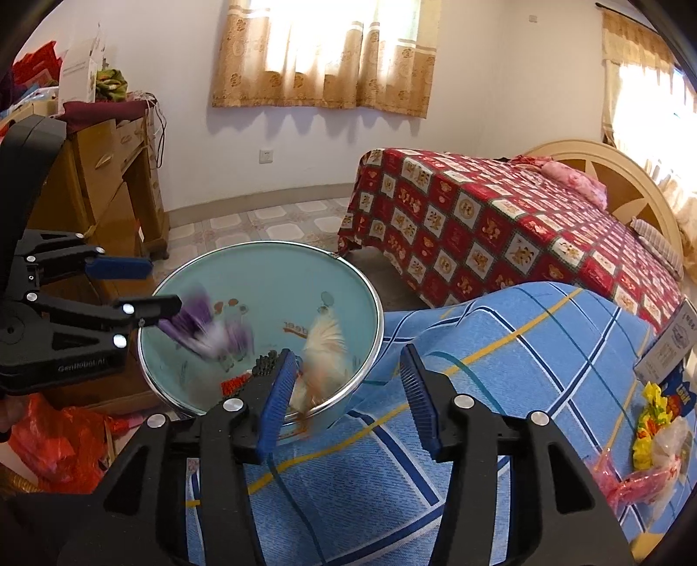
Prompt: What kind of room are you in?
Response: A bedroom

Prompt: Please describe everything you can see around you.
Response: Black gripper jaws with blue pads are in front of a round, pale blue container holding several items, some of them blurred, next to a blue cloth with yellow, white and dark stripes. Behind it are a bed with a red patterned cover, a cluttered wooden desk and windows with tan curtains. Packages and a box sit at the right edge, and a red plastic bag lies at the lower left.

Prompt: Need depth of the blue-checked cloth at (501, 348) from the camera. Tell me briefly.
Response: Roughly 196 mm.

Prompt: The surface at (504, 370) and the blue-checked cloth at (501, 348): distance? Tell me briefly.
Response: approx 23 mm

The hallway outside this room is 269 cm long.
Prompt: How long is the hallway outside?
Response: 269 cm

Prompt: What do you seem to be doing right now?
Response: Handling items in a round container

